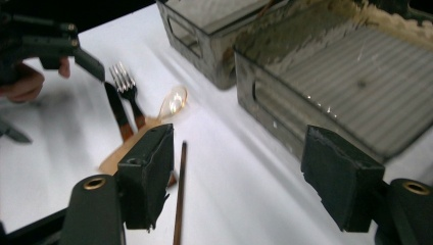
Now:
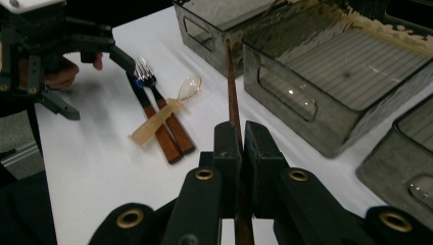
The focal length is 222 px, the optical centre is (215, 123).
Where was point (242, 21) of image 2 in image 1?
[238, 18]
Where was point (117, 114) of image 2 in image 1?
[91, 133]
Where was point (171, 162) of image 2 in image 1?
hidden
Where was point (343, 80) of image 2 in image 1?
[358, 90]
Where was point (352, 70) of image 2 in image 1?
[369, 78]
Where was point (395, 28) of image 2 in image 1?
[420, 24]
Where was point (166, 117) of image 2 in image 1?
hidden
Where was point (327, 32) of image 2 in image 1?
[337, 30]
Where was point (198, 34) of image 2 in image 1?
[185, 35]
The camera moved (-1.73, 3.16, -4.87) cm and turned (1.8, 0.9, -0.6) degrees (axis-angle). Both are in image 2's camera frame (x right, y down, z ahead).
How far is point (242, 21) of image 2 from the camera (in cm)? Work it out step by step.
Same point in image 1: (238, 18)
Lens distortion: small
Corrected for the turn = (238, 18) rotated by (-1.8, -0.9, 0.6) degrees = (235, 27)
Shift in x = 235 - 242 = -7 px, too small to triangulate
Estimated depth: about 42.6 cm
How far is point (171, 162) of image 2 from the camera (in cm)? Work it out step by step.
Same point in image 1: hidden, so can't triangulate
Estimated depth: about 24.4 cm
